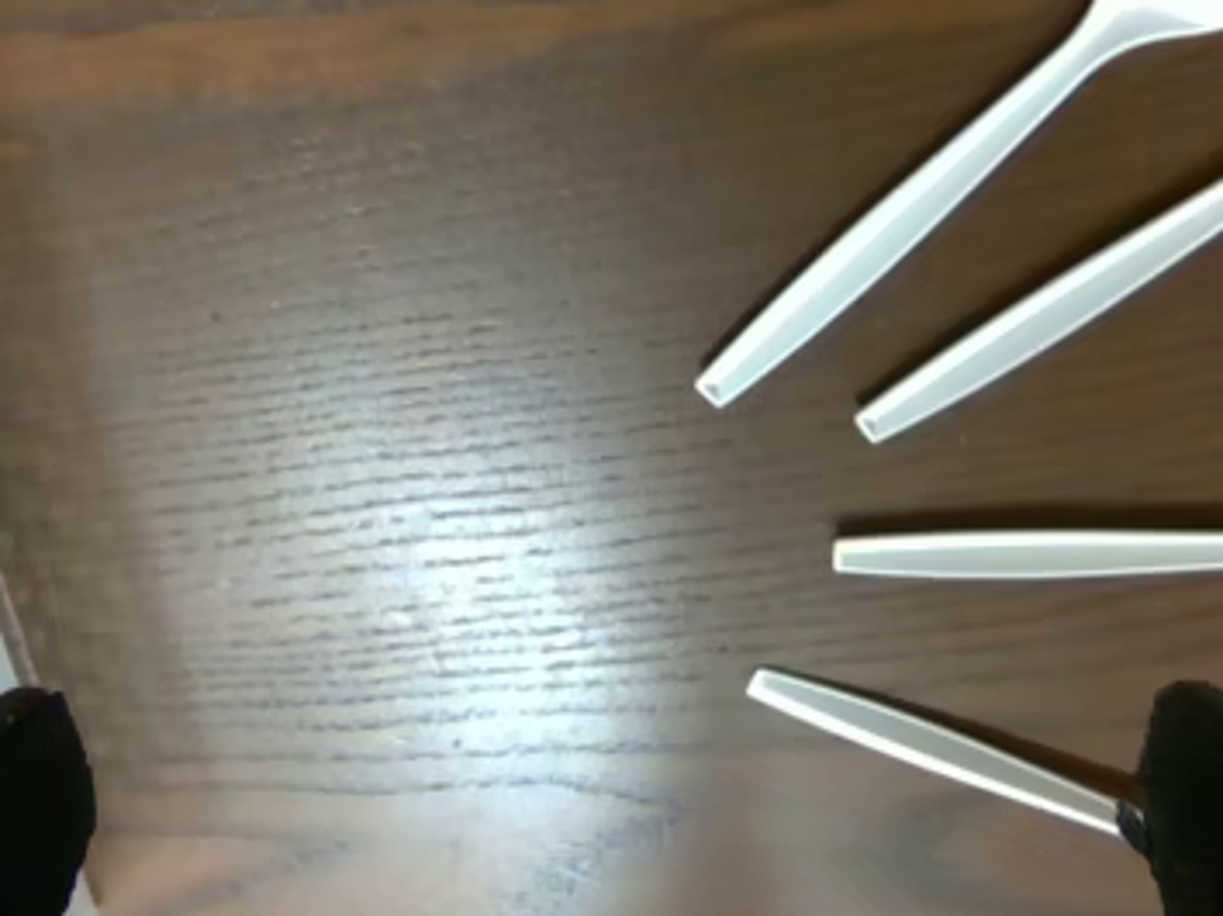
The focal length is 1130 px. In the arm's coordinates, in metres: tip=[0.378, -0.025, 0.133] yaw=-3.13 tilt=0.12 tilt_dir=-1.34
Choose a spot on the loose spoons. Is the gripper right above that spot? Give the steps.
Loose spoons: at (1069, 60)
Where the gripper would land: (613, 318)
Offset right in the image ≈ 0.085 m
Offset up in the image ≈ 0.052 m
Image right, in the arm's axes = (cos(yaw), sin(yaw)) = (cos(-3.13), sin(-3.13)) = (-1.000, -0.012)
Image up, in the arm's axes = (-sin(yaw), cos(yaw)) = (0.012, -1.000)
Move = offset right * image right + offset up * image up = 0.085 * (-1.000, -0.012) + 0.052 * (0.012, -1.000) = (-0.084, -0.053) m
Target = tip + move = (0.378, -0.025) + (-0.084, -0.053) = (0.294, -0.078) m
Distance to move = sqrt((-0.084)^2 + (-0.053)^2) = 0.099 m
Lined up (within 0.02 m)? 0.099 >= 0.02, so no
